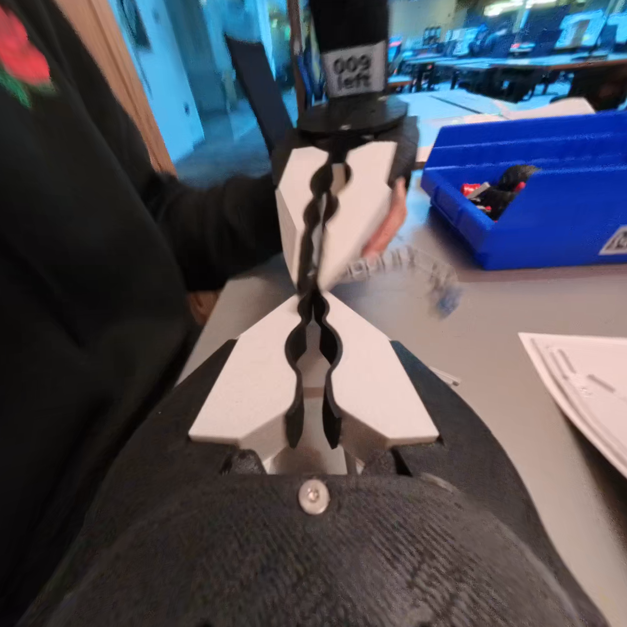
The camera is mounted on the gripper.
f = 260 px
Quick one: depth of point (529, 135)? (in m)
0.368 m

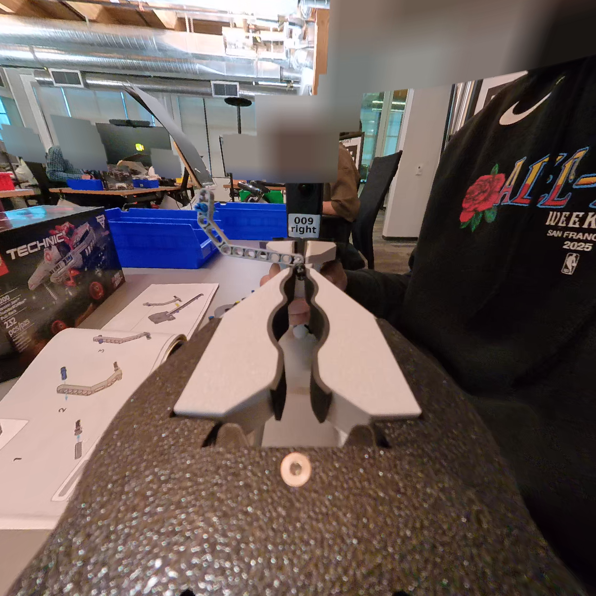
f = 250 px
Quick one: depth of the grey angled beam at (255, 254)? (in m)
0.165 m

